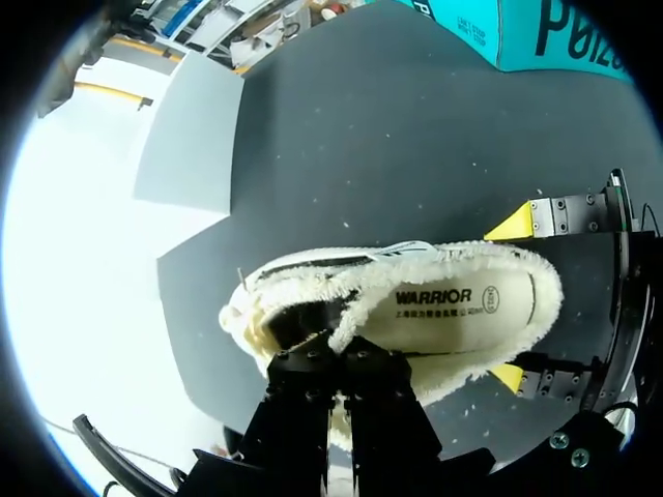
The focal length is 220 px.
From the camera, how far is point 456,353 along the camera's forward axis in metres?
0.11

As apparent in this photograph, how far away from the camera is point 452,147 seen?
0.476ft

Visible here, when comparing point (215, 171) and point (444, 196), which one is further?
point (215, 171)

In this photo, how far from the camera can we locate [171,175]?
186 mm

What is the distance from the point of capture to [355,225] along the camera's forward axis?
0.18 metres

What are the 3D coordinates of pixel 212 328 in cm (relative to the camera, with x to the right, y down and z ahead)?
(-19.6, 11.6, 29.0)

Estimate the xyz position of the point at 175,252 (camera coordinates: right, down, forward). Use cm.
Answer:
(-33.9, -0.6, 36.7)

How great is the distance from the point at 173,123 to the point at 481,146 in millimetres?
334

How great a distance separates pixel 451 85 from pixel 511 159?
91mm

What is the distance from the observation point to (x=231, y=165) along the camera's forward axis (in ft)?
0.89

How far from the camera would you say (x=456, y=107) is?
0.458 ft

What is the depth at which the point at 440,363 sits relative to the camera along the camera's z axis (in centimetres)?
10.7

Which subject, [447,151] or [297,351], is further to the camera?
[447,151]

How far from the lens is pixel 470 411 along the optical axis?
12.6cm

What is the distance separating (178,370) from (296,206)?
0.55 m

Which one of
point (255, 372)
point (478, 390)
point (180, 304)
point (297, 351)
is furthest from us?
point (180, 304)

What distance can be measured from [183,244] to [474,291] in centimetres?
44.4

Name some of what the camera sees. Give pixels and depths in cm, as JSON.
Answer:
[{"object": "insole", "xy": [466, 300], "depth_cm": 11.8}]
